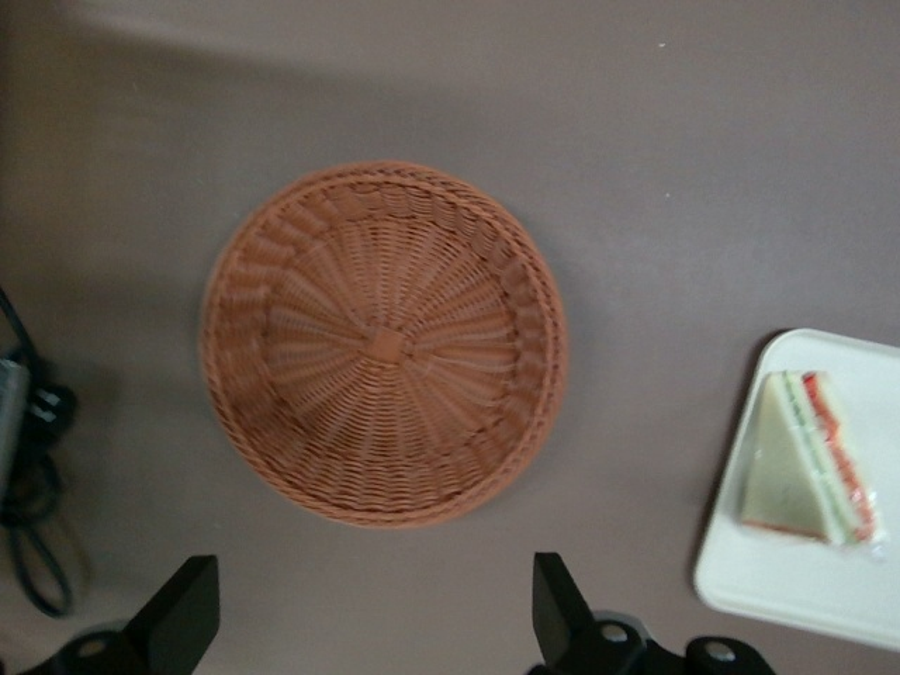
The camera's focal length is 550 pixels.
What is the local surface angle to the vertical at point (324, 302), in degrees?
89 degrees
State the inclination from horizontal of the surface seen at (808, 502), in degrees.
60 degrees
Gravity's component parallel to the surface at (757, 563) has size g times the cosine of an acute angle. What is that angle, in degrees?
90 degrees
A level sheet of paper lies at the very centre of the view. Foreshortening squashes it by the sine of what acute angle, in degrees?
83 degrees
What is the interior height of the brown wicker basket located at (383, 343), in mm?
47 mm
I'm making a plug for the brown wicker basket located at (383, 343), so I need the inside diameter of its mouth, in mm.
275 mm
